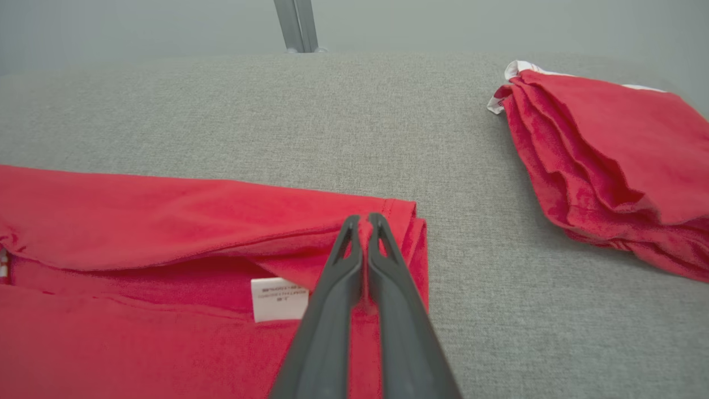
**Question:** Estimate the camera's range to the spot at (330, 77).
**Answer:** About 29 cm.

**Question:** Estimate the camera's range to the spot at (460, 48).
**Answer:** About 57 cm.

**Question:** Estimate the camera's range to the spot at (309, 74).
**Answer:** About 30 cm.

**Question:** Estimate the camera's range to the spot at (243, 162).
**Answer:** About 22 cm.

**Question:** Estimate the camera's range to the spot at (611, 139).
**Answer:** About 16 cm.

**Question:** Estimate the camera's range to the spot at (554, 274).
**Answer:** About 16 cm.

